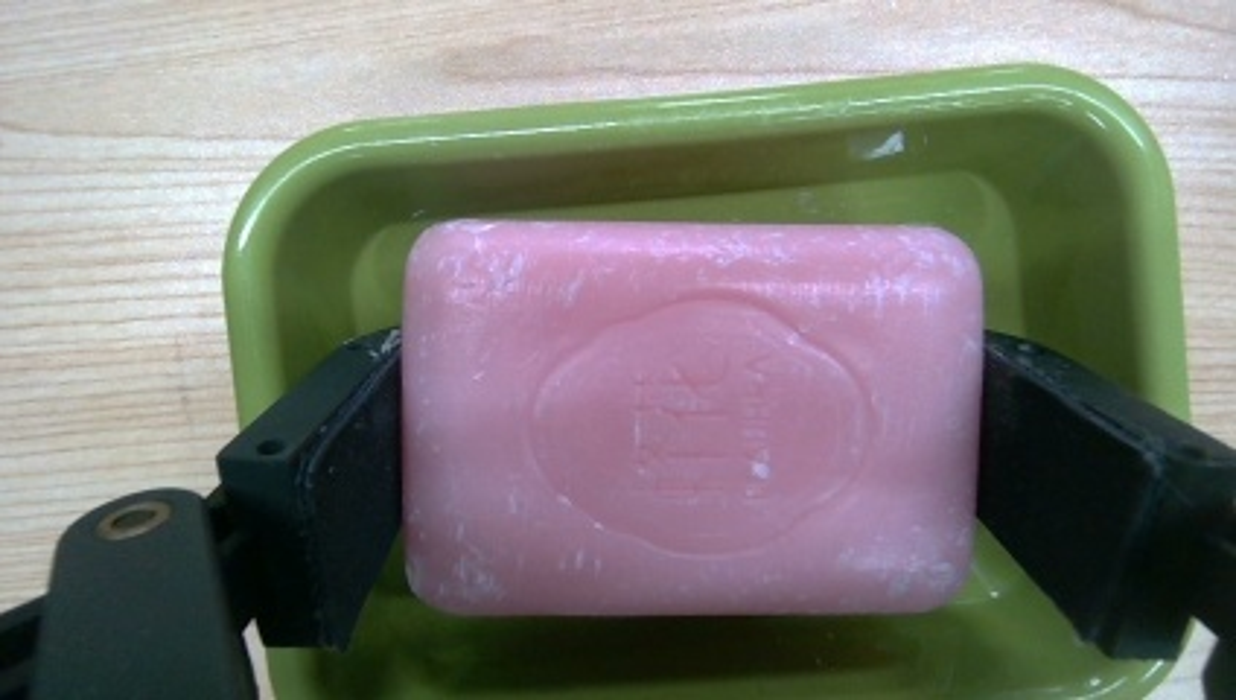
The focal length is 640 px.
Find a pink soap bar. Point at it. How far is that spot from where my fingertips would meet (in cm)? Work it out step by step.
Where the fingertips would meet: at (674, 361), depth ≈ 11.2 cm
Pink soap bar: at (686, 418), depth ≈ 7.3 cm
Ahead = object depth - fingertip depth = 7.3 - 11.2 = -3.9 cm
Right of the fingertips ≈ -0.2 cm
Down from the fingertips ≈ 0.6 cm
Straight-line distance = √(ahead² + right² + down²) = √((-3.9)² + (-0.2)² + 0.6²) = 4.0 cm
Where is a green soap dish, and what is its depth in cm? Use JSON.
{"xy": [1077, 188], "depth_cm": 9.1}
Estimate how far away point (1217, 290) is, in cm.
12.1
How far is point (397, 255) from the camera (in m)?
0.105
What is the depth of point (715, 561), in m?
0.075
